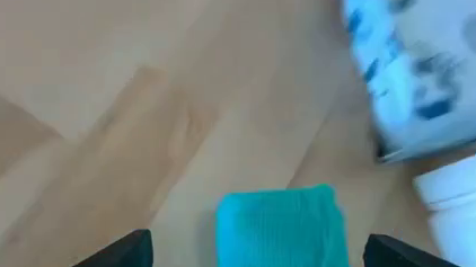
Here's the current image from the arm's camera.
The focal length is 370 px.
Input: How far apart sideways are the gripper tips and the teal roll, and in what direction in centimetres?
Output: 0.9 centimetres right
Input: up or down in the cam view to aim at the teal roll
(A) down (B) up
Output: A
Input: What distance along the pointing axis separates the jaws from the teal roll in centimetres?
Output: 0.8 centimetres
